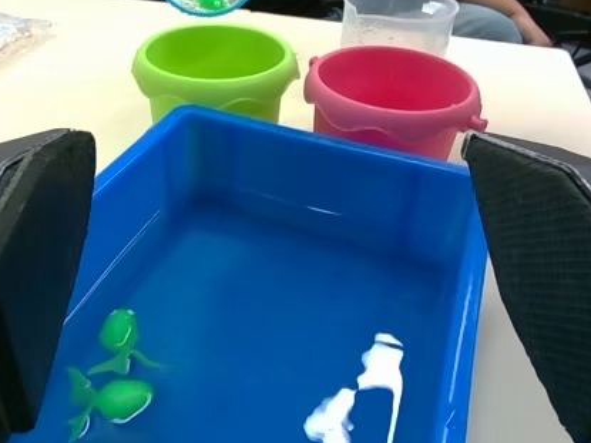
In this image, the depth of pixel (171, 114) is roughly 0.33 metres.
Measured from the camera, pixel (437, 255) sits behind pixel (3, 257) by 0.27 metres.
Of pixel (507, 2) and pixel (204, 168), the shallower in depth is pixel (204, 168).
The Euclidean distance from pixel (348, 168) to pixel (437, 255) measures 0.07 metres.
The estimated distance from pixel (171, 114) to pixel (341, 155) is 0.10 metres.
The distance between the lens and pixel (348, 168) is 0.31 metres.
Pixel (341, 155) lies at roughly 0.31 metres from the camera.
